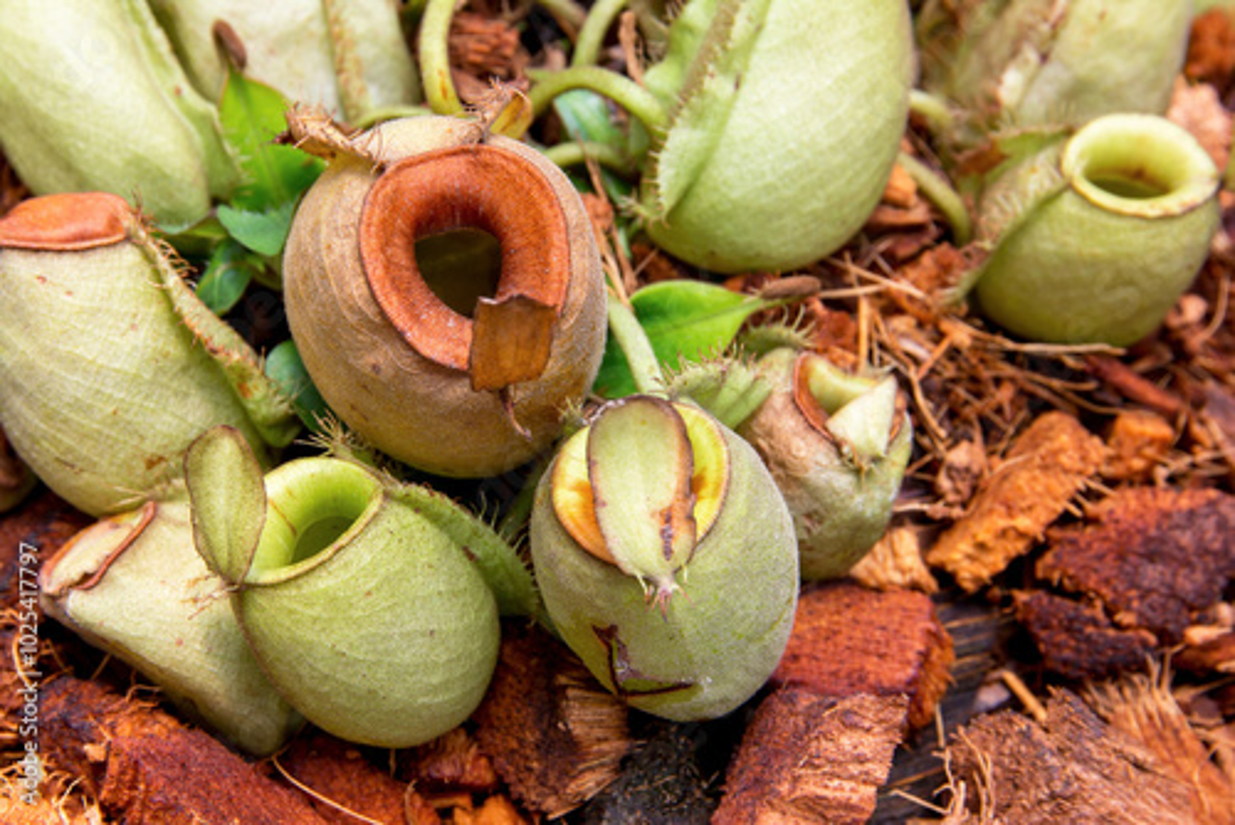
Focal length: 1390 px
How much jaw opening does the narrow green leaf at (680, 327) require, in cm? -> I'd put it at 1.4 cm.
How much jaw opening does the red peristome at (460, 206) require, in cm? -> I'd put it at 3.3 cm.
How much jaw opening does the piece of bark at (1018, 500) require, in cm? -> I'd put it at 1.3 cm.
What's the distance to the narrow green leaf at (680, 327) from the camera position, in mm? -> 229 mm, roughly.
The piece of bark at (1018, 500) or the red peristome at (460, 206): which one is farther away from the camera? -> That would be the piece of bark.
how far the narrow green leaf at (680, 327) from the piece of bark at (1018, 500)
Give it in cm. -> It comes to 7.0 cm.
